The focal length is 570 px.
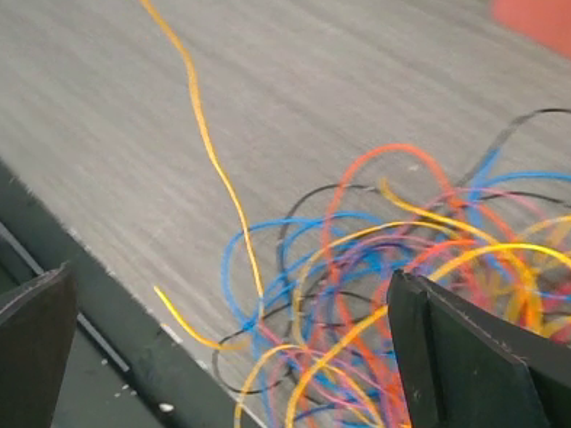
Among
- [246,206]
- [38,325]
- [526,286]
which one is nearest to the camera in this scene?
[38,325]

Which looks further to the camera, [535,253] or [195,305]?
[195,305]

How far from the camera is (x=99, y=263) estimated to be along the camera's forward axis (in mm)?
384

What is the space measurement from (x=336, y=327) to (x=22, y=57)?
0.334m

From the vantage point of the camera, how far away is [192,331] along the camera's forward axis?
351 millimetres

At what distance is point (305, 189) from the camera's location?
0.360 metres

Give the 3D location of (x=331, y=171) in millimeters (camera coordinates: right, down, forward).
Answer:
(28, -26, 359)

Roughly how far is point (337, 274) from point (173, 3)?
0.244 metres

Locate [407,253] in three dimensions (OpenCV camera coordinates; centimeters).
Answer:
(7.0, 2.3, 33.3)

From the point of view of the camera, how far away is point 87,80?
0.427 m

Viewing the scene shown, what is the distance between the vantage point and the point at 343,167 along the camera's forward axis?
35.8 cm

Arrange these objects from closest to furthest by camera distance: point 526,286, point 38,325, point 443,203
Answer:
point 38,325 → point 526,286 → point 443,203

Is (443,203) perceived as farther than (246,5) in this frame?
No

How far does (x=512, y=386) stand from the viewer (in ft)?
0.295

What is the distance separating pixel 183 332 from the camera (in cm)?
35.2

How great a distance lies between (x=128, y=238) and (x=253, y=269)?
0.303 feet

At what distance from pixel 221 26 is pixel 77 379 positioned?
0.264 m

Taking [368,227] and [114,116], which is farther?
[114,116]

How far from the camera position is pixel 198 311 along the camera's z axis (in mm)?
354

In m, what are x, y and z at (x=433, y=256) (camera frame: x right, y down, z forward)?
(0.083, 0.024, 0.328)

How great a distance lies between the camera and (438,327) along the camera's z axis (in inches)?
4.88

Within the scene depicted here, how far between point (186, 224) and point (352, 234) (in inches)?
4.29
